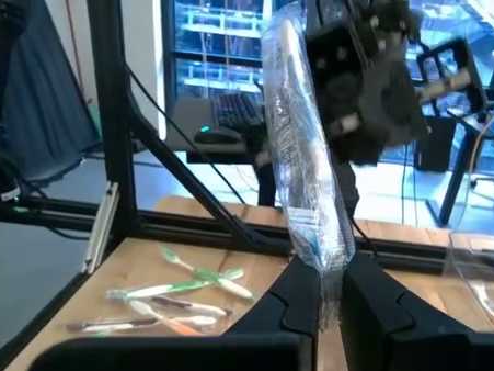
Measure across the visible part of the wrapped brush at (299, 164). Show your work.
Real span ≈ 1.9 cm
Opposite edges: (274, 170), (329, 157)
Span in pixels = √((329 − 274)² + (170 − 157)²) = 57 px
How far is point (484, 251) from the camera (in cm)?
68.4
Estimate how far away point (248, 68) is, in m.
3.516
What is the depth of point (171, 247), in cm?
62.1
